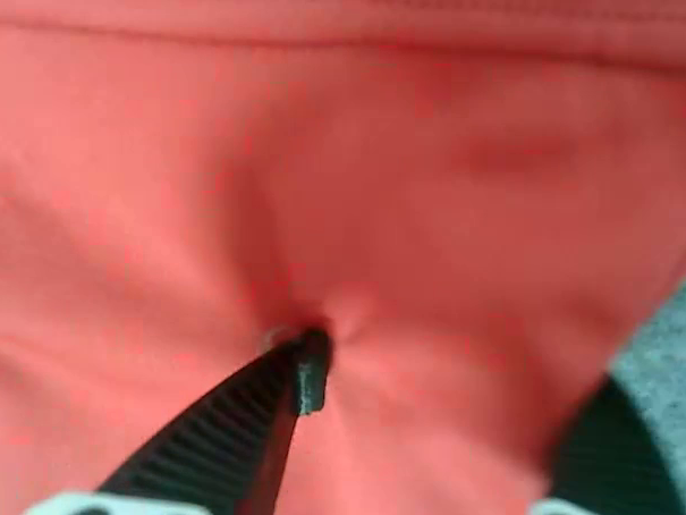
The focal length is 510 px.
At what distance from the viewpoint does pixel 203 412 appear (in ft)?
0.321

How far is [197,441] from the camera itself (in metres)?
0.092

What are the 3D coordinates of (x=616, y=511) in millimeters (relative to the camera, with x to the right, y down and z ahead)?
(41, 38, 76)

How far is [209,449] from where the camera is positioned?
90mm

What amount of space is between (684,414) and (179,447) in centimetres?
11.4

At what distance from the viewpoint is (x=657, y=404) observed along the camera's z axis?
0.119 meters

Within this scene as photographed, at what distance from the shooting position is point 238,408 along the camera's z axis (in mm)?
100

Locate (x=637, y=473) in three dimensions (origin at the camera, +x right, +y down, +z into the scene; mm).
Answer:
(49, 36, 83)

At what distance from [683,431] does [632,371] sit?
0.094 ft

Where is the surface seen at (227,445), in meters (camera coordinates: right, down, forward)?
(-0.021, 0.034, 0.092)

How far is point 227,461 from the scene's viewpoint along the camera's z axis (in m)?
0.089

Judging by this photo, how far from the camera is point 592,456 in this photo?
0.087 m

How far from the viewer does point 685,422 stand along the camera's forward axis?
0.121 metres

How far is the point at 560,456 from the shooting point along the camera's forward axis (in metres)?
0.087
